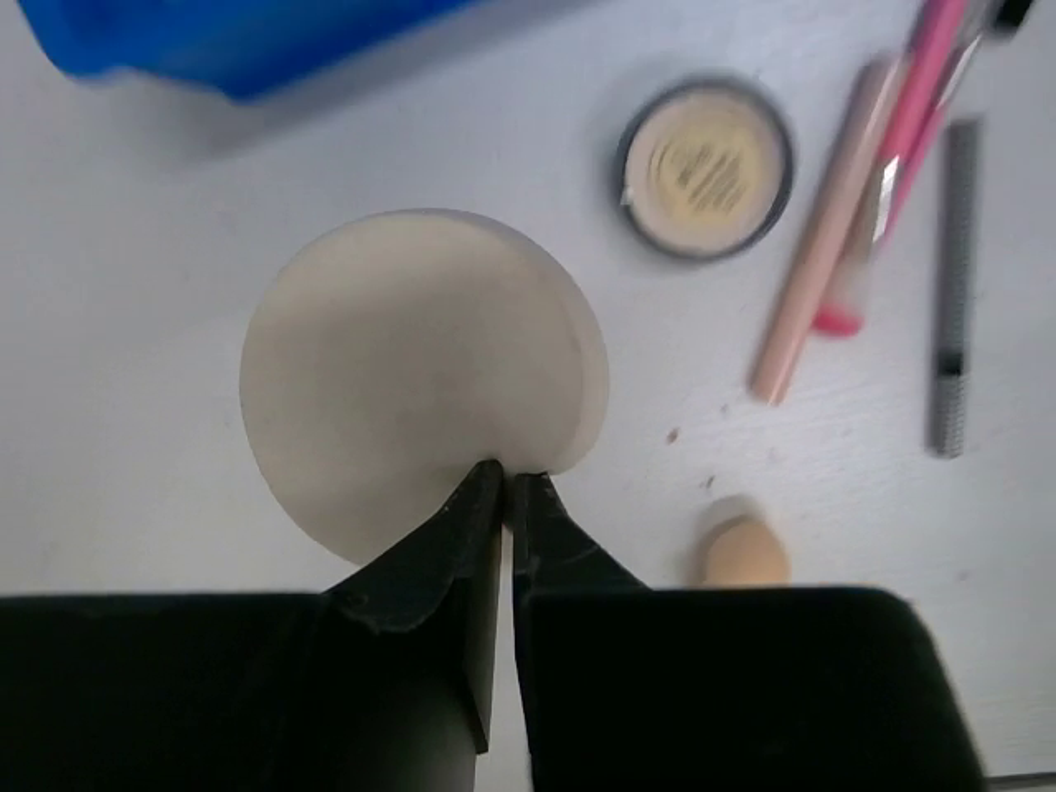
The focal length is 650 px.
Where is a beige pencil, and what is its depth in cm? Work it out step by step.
Pixel: (881, 81)
Opposite edges: (766, 402), (890, 59)
Apparent span = √((890 - 766)² + (402 - 59)²) = 365 px
Real span ≈ 13.0 cm
Distance = focal length × real span / apparent span = 650 × 13.0 / 365 = 23.2 cm
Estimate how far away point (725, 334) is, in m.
0.263
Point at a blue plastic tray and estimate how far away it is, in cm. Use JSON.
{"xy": [243, 48], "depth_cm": 21.2}
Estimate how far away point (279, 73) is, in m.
0.241
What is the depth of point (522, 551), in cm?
9.2
